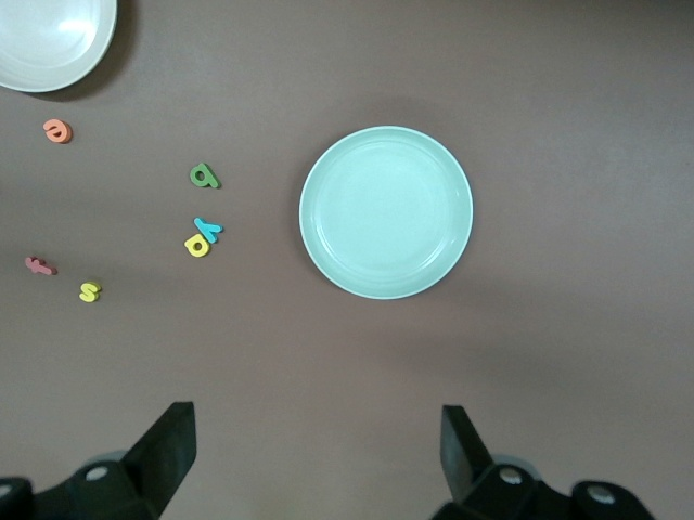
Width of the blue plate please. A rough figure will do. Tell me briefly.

The blue plate is roughly 198mm across.

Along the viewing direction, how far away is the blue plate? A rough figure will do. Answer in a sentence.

The photo places the blue plate at a depth of 497mm.

